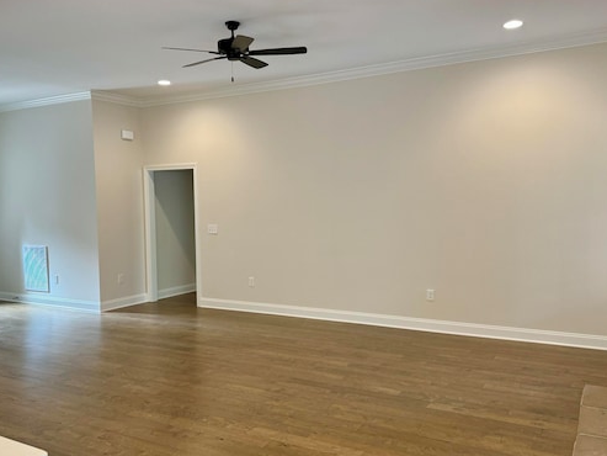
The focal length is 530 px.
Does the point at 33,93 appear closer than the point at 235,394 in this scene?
No

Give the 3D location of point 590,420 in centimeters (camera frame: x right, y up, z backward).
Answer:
(175, -118, -326)

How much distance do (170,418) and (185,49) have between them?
3362mm

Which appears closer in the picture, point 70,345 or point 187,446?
point 187,446

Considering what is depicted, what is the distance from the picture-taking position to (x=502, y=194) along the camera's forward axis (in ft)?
17.8

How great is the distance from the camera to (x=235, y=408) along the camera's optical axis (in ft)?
12.0

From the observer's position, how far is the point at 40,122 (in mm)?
7512

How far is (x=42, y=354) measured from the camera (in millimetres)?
5047

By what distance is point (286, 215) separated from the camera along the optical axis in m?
6.65

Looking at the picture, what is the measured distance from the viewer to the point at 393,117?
5.94m

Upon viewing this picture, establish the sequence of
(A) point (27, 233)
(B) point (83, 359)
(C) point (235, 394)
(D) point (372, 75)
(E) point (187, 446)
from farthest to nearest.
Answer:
(A) point (27, 233) > (D) point (372, 75) > (B) point (83, 359) > (C) point (235, 394) > (E) point (187, 446)

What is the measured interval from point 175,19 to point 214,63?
1400mm

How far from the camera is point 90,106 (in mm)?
6998

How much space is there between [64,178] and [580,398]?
21.8 ft

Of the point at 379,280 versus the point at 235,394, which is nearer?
the point at 235,394

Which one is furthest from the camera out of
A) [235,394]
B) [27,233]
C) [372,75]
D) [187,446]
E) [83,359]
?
[27,233]

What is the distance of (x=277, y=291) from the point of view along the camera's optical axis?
676 cm

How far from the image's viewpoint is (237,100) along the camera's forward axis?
6.92 m

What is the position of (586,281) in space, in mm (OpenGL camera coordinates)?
(2688, -511, -5099)

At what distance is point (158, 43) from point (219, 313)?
11.3 feet

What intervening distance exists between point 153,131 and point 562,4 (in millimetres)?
5402

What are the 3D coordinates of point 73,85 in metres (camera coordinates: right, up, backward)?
(-2.90, 1.79, -6.61)

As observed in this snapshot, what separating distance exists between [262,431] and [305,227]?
11.5 ft
